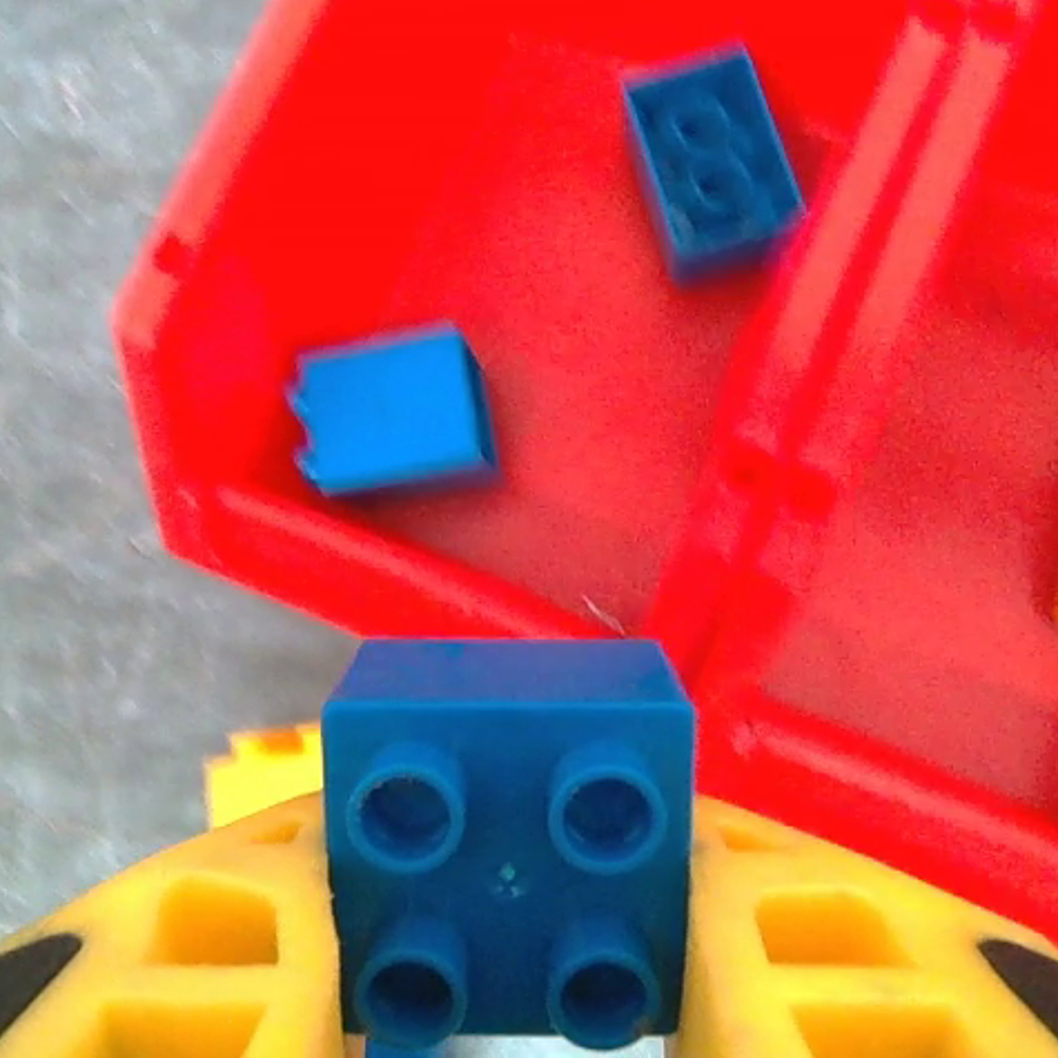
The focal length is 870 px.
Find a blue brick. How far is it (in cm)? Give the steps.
Location: (390, 410)
Opposite edges: (379, 339), (400, 486)
Apparent size = √((400 - 379)² + (486 - 339)²) = 148 px
True size ≈ 3.5 cm
Distance = focal length × true size / apparent size = 870 × 3.5 / 148 = 20.6 cm
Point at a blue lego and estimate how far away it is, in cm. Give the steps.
Location: (508, 778)
Opposite edges: (328, 845), (689, 845)
Apparent size = 689 - 328 = 361 px
True size ≈ 3.0 cm
Distance = focal length × true size / apparent size = 870 × 3.0 / 361 = 7.2 cm
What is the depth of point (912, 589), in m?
0.207
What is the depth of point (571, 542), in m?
0.220
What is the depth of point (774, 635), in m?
0.143
